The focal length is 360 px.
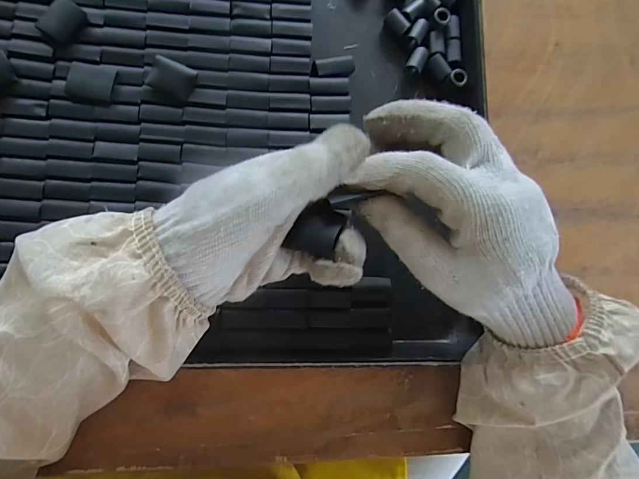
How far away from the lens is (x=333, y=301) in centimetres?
26.9

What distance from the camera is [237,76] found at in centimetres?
27.4

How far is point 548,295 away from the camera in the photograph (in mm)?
208

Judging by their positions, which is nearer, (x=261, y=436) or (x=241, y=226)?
(x=241, y=226)

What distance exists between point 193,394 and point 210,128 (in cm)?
19.7

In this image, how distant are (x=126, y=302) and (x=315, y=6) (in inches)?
11.24

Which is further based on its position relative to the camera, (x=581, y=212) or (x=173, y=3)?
(x=581, y=212)

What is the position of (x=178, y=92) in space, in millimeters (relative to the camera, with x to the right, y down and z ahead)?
(-107, -110, 262)

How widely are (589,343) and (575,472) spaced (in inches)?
3.95

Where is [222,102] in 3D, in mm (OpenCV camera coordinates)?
(-75, -104, 270)

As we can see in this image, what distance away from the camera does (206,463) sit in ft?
0.868

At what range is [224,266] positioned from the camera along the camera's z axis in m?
0.174

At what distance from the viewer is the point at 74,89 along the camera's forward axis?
24.8 cm

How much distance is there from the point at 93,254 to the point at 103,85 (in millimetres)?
164

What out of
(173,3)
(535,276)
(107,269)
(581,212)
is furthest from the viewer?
(581,212)

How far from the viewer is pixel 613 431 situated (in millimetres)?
246

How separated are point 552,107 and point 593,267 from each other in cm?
14.3

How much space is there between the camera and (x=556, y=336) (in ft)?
0.704

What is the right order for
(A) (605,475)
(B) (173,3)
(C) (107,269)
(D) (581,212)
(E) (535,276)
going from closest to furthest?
(C) (107,269) < (E) (535,276) < (A) (605,475) < (B) (173,3) < (D) (581,212)

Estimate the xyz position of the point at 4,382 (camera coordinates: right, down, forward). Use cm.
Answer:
(-15.9, 7.2, 16.7)

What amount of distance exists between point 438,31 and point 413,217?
0.200 m

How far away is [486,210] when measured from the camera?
18.7 centimetres

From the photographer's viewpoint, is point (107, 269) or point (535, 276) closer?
point (107, 269)
